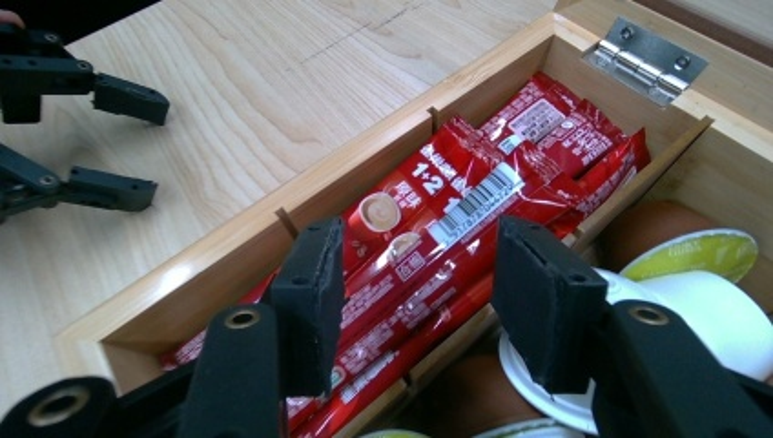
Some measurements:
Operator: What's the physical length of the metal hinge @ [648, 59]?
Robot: 1.5 inches
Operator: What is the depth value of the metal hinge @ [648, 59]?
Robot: 6.1 inches
